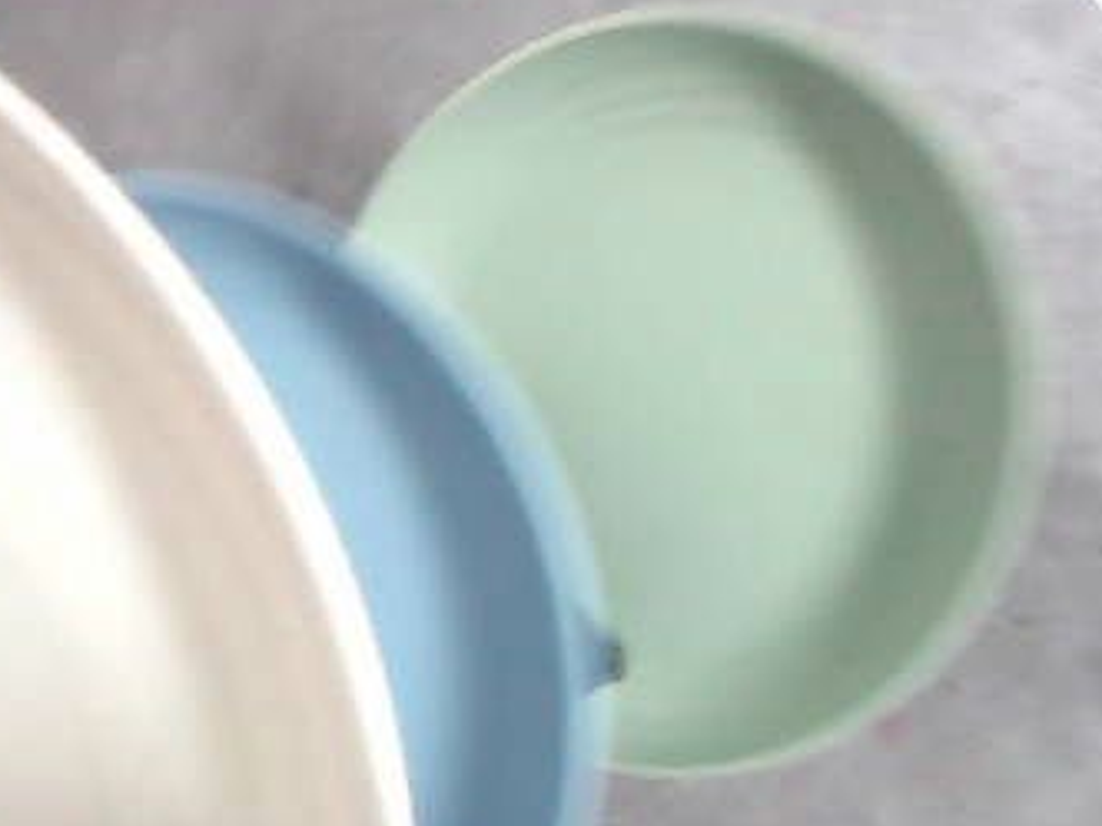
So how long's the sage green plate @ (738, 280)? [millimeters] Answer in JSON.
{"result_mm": 189}

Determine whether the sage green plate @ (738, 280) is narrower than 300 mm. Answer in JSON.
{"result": true}

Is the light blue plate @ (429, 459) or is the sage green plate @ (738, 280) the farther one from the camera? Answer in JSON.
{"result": "sage green plate"}

